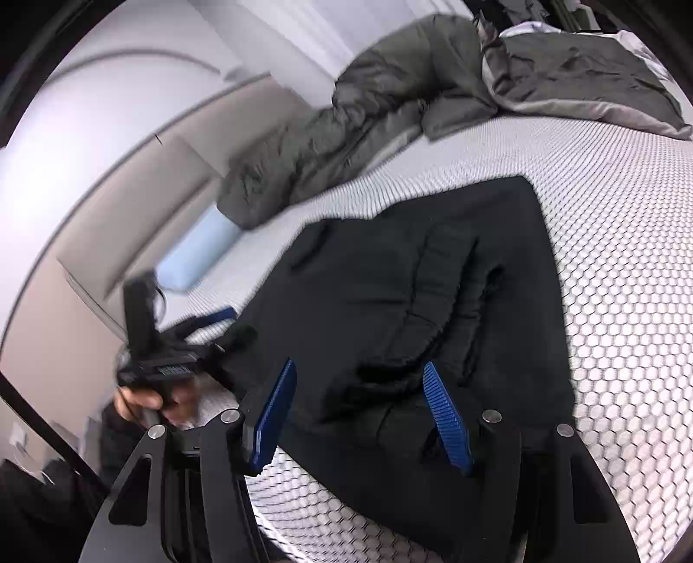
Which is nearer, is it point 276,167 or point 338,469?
point 338,469

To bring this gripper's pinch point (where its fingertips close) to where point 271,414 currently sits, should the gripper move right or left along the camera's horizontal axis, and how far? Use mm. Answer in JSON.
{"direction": "left", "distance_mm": 29}

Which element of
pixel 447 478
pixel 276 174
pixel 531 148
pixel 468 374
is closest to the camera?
pixel 447 478

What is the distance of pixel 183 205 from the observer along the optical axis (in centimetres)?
137.1

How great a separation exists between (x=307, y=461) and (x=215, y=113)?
2.215 meters

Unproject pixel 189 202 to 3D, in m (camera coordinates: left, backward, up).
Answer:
(1.094, -1.398, 0.612)

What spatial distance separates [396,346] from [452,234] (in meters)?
0.102

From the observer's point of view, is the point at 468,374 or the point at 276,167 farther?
the point at 276,167

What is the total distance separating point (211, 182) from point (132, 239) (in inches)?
26.15

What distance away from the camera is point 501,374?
13.9cm

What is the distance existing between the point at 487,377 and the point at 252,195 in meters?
0.970

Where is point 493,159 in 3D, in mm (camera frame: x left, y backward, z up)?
(-221, -348, 224)

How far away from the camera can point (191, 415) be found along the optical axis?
0.247 m

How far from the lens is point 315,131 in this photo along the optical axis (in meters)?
0.697

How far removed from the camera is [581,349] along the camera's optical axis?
4.77 inches

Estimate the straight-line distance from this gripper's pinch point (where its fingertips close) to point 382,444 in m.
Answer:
0.053

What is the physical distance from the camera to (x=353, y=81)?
0.674 metres

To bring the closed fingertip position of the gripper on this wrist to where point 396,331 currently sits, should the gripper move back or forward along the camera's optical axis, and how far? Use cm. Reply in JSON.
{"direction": "forward", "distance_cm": 4.2}

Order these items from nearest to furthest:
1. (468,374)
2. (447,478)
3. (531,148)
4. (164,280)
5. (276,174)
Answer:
(447,478) → (468,374) → (531,148) → (276,174) → (164,280)

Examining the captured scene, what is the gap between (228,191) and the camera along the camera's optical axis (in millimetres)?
951

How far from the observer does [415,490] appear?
0.117 meters

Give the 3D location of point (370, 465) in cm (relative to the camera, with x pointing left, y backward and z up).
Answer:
(-0.8, -14.1, -10.5)

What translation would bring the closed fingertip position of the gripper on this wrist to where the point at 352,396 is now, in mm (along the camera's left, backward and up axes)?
(4, -27, -25)

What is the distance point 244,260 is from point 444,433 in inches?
27.34

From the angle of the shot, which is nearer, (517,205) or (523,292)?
(523,292)

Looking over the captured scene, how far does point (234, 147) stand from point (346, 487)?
2.076 meters

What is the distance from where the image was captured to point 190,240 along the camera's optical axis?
36.84 inches
